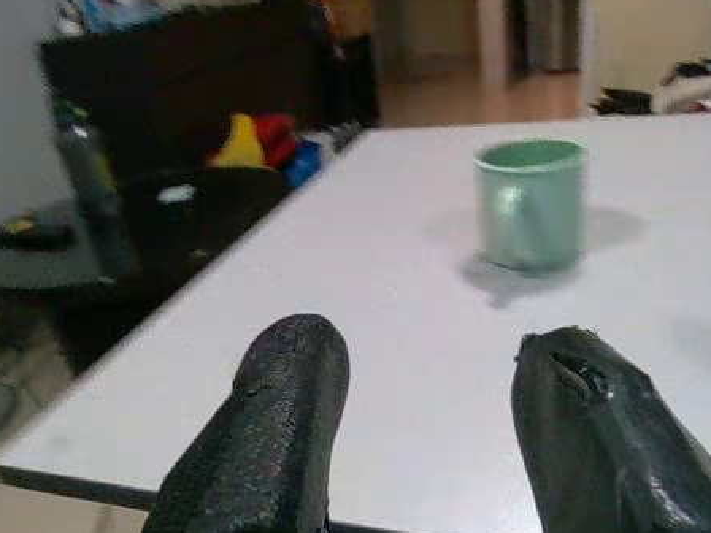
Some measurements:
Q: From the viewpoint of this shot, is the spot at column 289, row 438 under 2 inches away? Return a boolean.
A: False
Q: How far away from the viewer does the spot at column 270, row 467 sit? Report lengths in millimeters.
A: The camera is 62 millimeters from the spot at column 270, row 467.
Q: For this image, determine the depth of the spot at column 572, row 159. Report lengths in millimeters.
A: It's about 439 millimeters away.
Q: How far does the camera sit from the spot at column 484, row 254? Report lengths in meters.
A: 0.489 meters from the camera.
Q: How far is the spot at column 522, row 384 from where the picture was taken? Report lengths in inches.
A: About 3.7 inches from the camera.
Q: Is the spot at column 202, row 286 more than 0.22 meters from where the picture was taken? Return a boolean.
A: True
